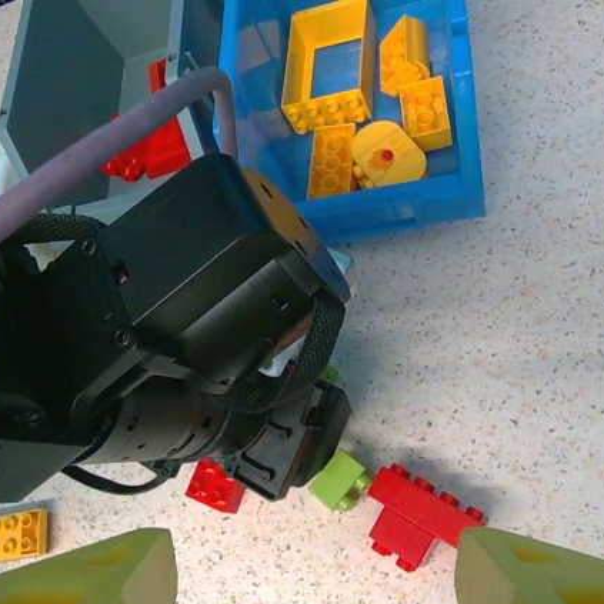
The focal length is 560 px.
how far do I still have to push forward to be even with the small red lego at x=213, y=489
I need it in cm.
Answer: Around 21.6 cm
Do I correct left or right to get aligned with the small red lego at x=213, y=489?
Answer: Left
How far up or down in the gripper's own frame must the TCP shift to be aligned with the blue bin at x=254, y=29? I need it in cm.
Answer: Up 10.1 cm
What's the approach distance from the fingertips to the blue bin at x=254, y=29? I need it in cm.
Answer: Around 38.0 cm
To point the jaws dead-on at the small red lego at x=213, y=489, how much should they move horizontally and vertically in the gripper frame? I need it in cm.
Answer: Left 6.2 cm, down 16.9 cm
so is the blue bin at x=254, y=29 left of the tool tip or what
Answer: Yes
